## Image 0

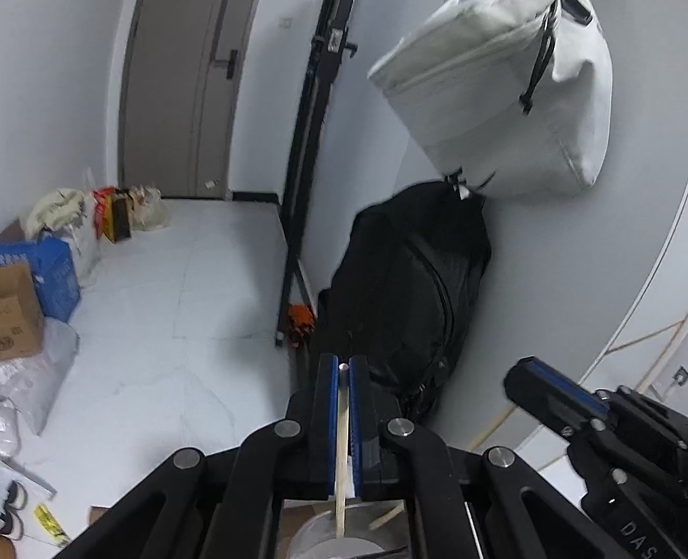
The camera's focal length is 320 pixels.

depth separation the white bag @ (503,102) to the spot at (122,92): 129.6 cm.
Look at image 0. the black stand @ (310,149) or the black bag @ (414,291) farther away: The black stand.
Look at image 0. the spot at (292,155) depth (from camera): 194.3 cm.
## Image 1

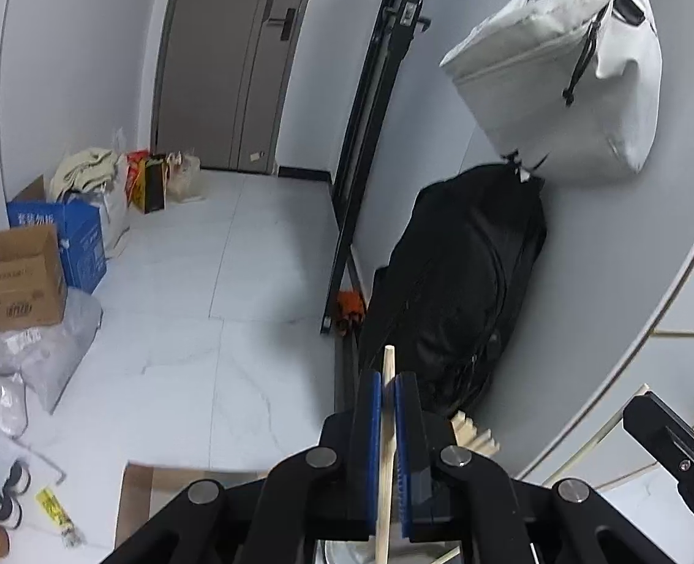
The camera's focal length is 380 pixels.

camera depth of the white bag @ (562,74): 24.9 cm.
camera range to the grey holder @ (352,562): 26.8 cm.
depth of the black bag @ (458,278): 45.0 cm.
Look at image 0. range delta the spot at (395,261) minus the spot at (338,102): -67.9 cm.
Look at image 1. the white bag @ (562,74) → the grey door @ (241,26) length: 220.9 cm.
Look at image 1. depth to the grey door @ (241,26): 180.4 cm.
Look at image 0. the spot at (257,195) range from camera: 225.8 cm.
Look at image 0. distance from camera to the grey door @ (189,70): 162.1 cm.
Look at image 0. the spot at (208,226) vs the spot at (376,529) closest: The spot at (376,529).
